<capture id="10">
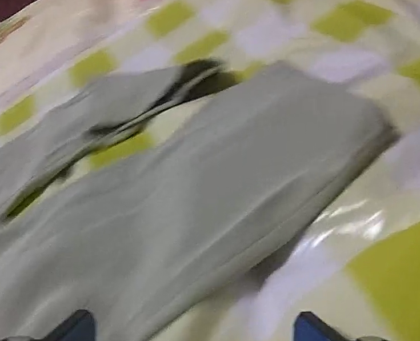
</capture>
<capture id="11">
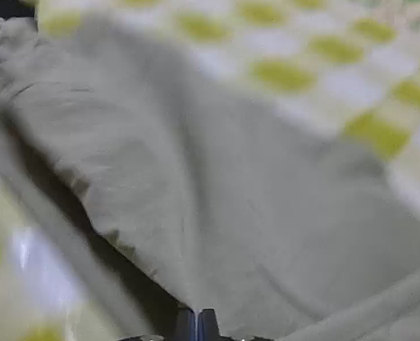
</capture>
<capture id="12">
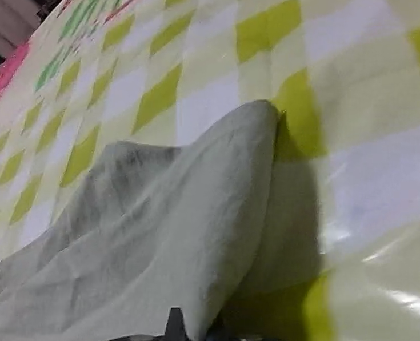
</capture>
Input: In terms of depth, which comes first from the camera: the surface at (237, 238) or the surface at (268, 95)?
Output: the surface at (237, 238)
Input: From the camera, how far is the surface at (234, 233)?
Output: 15.2cm
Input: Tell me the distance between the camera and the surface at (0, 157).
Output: 65.9cm
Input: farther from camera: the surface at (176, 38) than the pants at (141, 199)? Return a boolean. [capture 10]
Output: true
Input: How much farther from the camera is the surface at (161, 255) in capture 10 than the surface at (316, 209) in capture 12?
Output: 4.5cm
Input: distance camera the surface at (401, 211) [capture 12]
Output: 14.2cm
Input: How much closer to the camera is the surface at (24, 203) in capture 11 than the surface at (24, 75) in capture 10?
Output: 30.7cm
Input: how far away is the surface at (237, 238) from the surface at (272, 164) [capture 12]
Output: 5.2cm
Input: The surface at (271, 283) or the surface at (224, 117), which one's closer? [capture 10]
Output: the surface at (271, 283)
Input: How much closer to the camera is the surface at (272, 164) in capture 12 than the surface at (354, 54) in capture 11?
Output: 30.0cm
